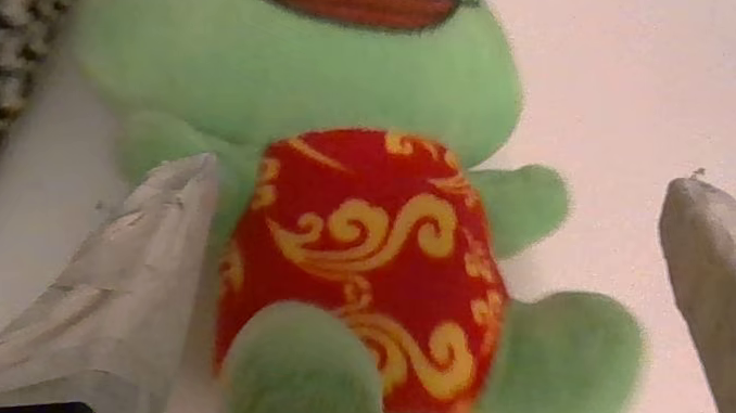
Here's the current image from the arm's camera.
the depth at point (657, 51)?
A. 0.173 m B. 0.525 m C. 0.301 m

C.

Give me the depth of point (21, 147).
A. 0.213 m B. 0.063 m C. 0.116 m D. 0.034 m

A.

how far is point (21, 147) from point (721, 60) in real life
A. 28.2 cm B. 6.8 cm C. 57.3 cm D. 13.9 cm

A.

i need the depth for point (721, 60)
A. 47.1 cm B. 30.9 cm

B.

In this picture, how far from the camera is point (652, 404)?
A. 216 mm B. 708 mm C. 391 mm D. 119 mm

A.

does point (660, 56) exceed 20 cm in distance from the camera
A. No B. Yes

B.

